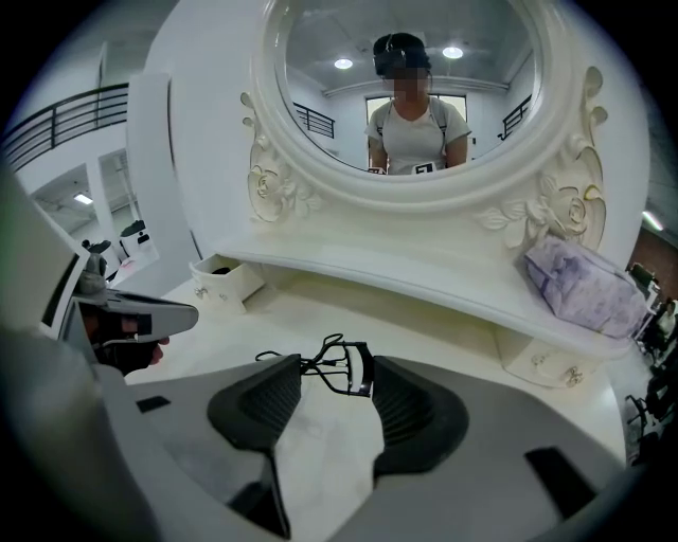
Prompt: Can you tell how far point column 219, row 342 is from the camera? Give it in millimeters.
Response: about 194 millimeters

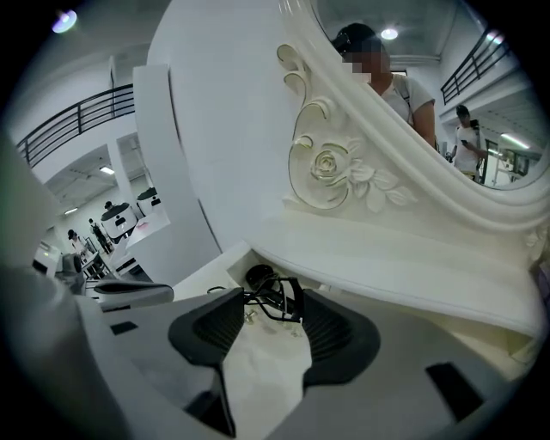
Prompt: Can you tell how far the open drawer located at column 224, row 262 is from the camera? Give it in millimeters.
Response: about 203 millimeters

